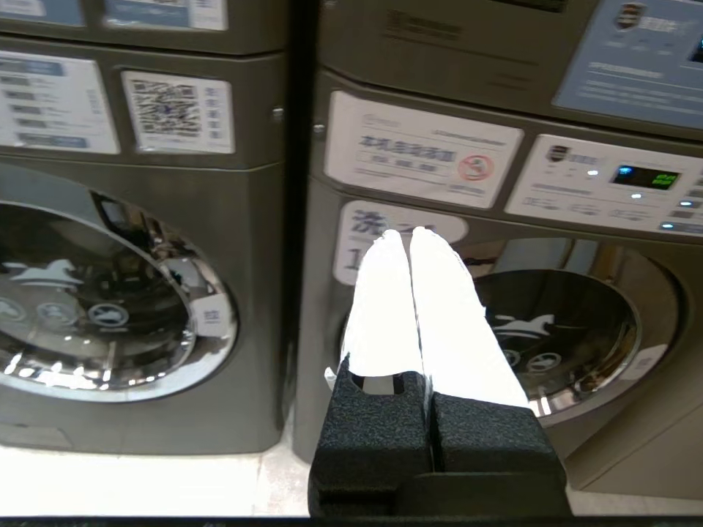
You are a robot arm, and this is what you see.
Could you estimate how far the spot at pixel (668, 25) is from the camera in meters? Answer: 0.382 m.
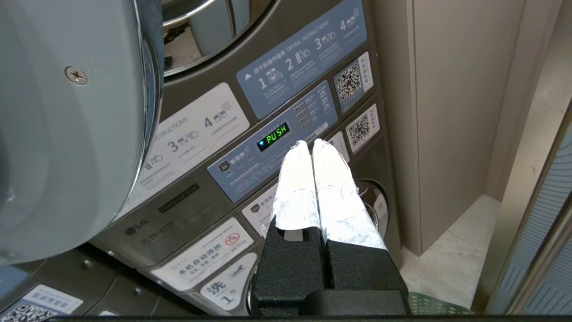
Could you estimate how far the spot at pixel (133, 166) is from the camera in meters? Answer: 0.153 m.
